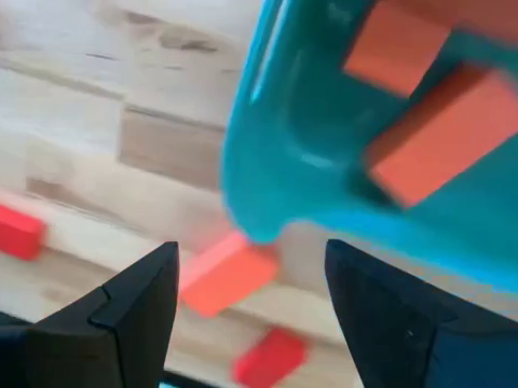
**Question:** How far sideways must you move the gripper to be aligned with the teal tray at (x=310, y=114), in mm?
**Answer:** 36 millimetres to the right.

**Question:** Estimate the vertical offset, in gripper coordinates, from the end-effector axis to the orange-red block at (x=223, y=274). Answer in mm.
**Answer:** 64 millimetres down.

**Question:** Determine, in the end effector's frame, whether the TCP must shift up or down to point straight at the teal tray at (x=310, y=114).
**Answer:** Up.

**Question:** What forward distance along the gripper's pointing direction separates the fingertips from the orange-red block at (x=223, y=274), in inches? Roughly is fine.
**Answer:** Roughly 3 inches.

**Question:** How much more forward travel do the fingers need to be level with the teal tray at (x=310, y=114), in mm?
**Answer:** Roughly 94 millimetres.

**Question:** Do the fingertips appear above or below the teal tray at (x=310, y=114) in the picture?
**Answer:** Below.

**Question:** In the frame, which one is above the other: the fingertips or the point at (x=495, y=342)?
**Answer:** The fingertips.

